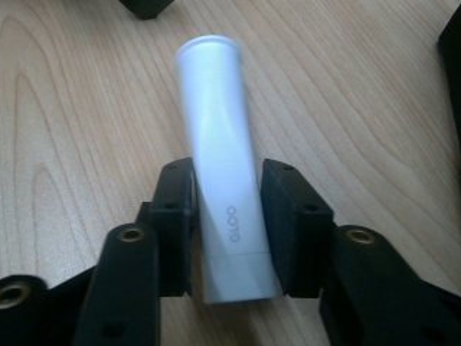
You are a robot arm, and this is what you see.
open gripper how much for the white glue stick? -> 1.8 cm
Measure longest side of the white glue stick. -> 8.0 cm
How far does the white glue stick lie from the point of view of this shot? -> 9.3 cm
